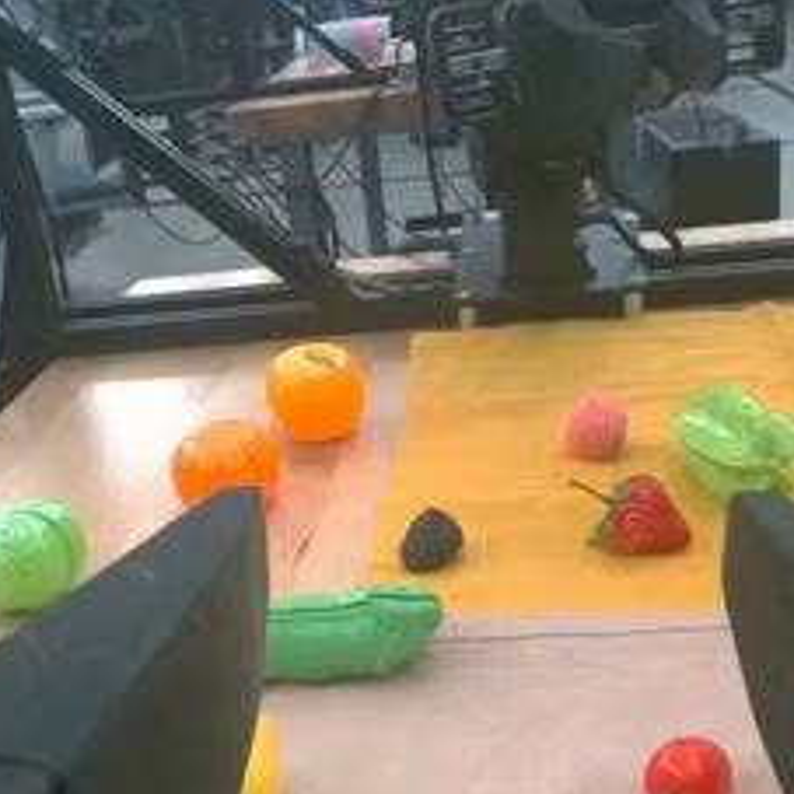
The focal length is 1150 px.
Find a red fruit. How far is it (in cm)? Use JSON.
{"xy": [690, 767], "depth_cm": 32.3}
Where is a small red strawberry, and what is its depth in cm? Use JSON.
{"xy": [641, 526], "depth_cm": 45.8}
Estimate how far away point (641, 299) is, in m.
0.74
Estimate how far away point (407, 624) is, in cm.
39.8
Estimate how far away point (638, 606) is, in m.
0.43
